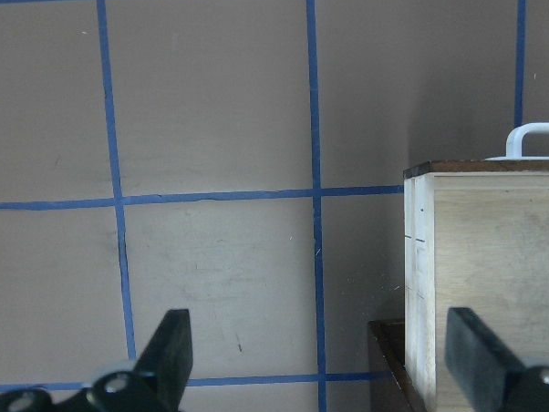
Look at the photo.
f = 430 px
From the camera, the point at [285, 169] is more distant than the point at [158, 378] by 400 mm.
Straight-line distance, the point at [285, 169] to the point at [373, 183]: 106 mm.
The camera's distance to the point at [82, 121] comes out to 511 mm.
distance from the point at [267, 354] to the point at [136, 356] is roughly 166 mm
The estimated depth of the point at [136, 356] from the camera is 542 mm.
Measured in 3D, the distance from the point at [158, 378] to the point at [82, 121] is 468 mm.
